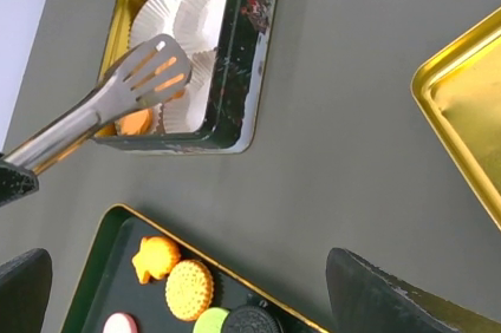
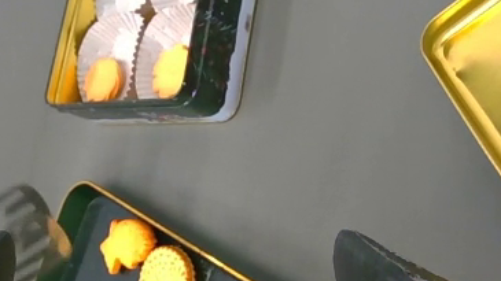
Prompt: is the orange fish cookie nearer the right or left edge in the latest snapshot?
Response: left

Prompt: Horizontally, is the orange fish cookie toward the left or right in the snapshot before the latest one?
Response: left

